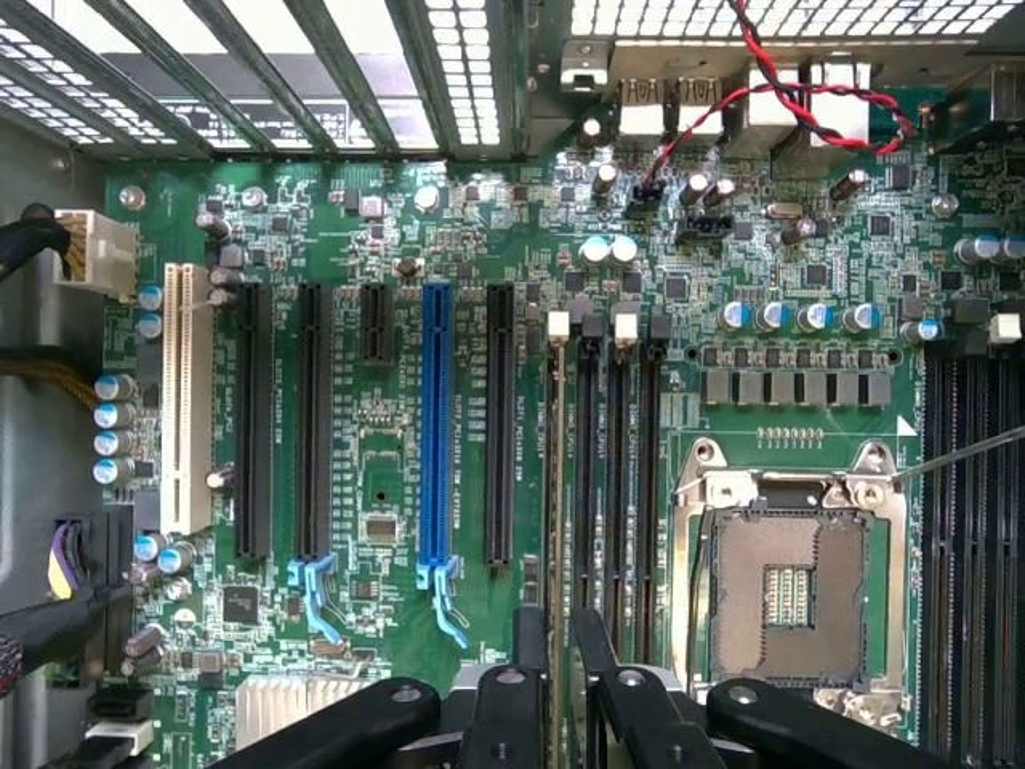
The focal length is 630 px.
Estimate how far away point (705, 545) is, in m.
0.21
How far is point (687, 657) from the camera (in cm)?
20.7
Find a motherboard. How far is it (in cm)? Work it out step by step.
Position in the image: (439, 396)
Opposite edges: (104, 458), (923, 451)
Span in the image = sqrt((923 - 104)^2 + (458 - 451)^2) = 819 px
Real span ≈ 27.2 cm
Distance from the camera = focal length * real span / span in the image = 630 * 27.2 / 819 = 20.9 cm
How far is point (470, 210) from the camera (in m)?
0.21
